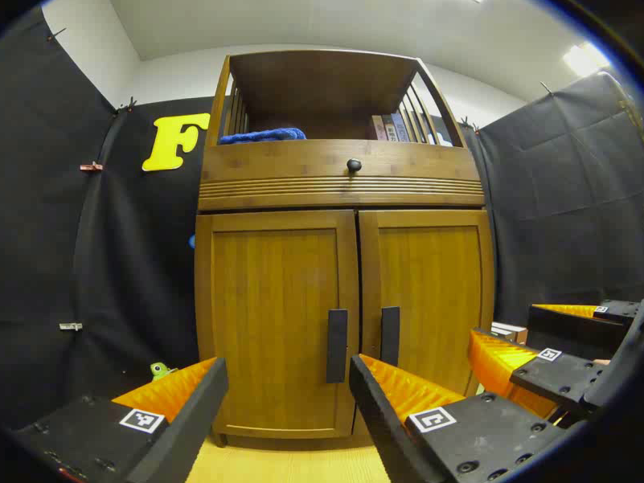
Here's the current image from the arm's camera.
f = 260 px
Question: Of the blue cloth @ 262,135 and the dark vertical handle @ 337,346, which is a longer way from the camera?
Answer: The blue cloth.

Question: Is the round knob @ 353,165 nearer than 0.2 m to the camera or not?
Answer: Nope.

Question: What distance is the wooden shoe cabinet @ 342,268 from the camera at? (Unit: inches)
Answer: 17.2 in.

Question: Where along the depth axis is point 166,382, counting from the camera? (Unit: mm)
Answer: 93 mm.

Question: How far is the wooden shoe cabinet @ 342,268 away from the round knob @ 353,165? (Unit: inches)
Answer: 8.2 in.

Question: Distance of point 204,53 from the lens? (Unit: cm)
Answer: 145.6 cm.

